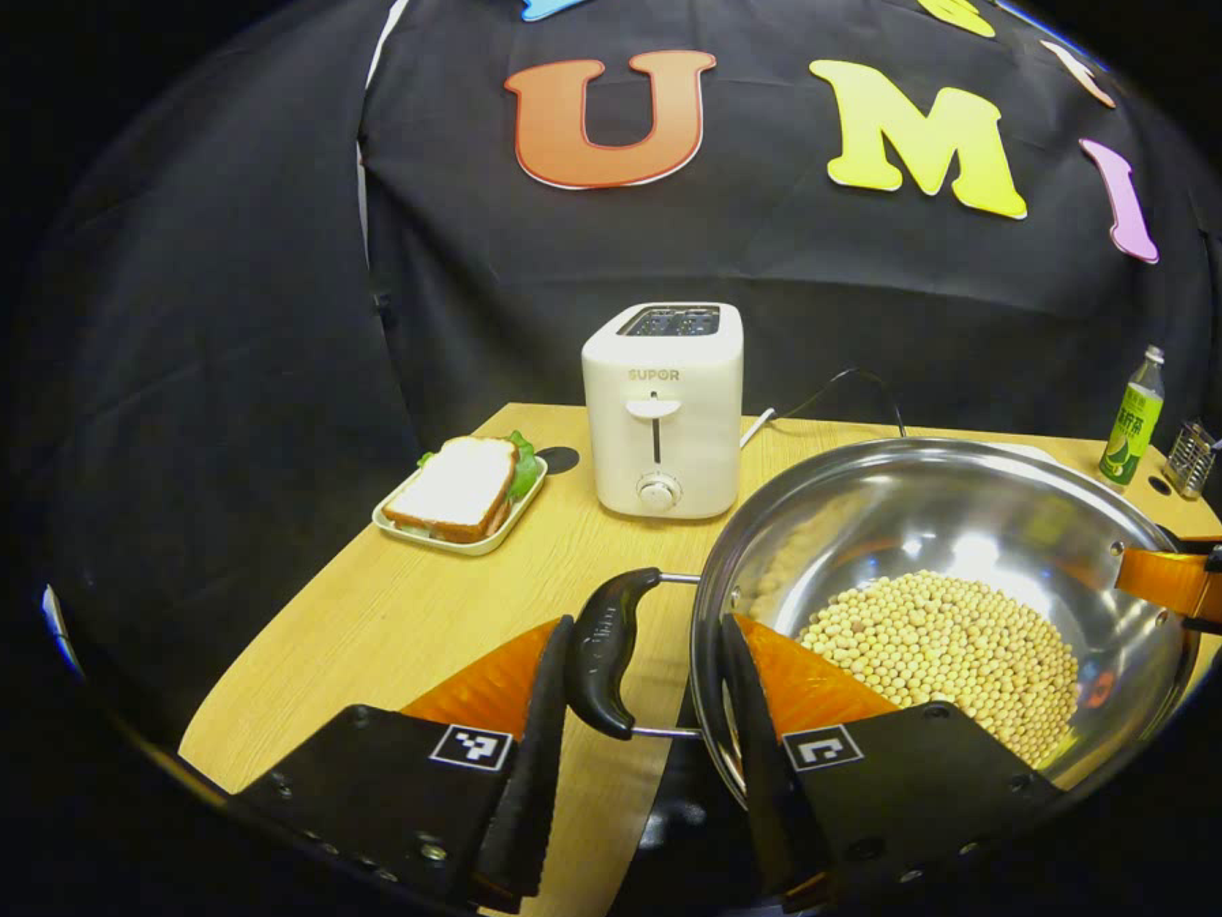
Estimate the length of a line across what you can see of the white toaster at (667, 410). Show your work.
Physical size ~ 11.2 cm
Endpoints: (589, 410), (740, 410)
Apparent size = 740 - 589 = 151 px
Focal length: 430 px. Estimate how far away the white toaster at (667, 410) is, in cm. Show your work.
Distance = focal length * physical size / apparent size = 430 * 11.2 / 151 = 31.9 cm
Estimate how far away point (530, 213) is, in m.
0.526
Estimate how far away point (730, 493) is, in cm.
34.8
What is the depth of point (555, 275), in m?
0.570
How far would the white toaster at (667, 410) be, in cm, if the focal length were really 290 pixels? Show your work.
Distance = focal length * physical size / apparent size = 290 * 11.2 / 151 = 21.5 cm
